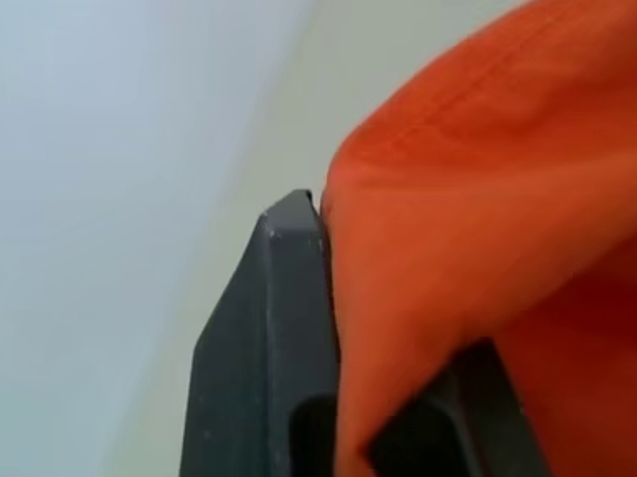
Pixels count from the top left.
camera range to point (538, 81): 7.7 centimeters
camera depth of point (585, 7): 7.6 centimeters
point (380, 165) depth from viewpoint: 7.8 centimeters
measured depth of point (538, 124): 7.6 centimeters
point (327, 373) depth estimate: 6.4 centimeters
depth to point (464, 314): 6.8 centimeters
